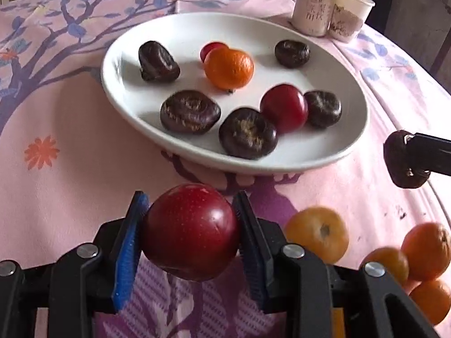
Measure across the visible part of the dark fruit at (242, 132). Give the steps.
Actual span ~ 3.9 cm
Opposite edges: (226, 118), (268, 153)
Span in pixels = sqrt((268 - 226)**2 + (153 - 118)**2) = 55 px
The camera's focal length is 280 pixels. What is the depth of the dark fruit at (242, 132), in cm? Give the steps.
Distance from the camera = focal length * actual span / span in pixels = 280 * 3.9 / 55 = 19.9 cm
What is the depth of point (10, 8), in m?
0.41
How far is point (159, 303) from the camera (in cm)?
13.2
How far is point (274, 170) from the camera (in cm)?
15.8
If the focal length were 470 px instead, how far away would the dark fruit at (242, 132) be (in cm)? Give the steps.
Distance from the camera = focal length * actual span / span in pixels = 470 * 3.9 / 55 = 33.3 cm
